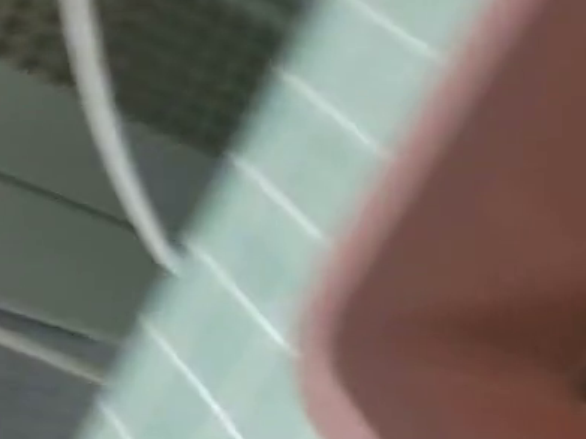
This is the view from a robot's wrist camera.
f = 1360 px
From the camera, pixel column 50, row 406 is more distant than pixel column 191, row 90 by 1632 millimetres.
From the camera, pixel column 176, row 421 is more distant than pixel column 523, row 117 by 170 millimetres.
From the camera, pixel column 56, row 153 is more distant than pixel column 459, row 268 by 521 millimetres.
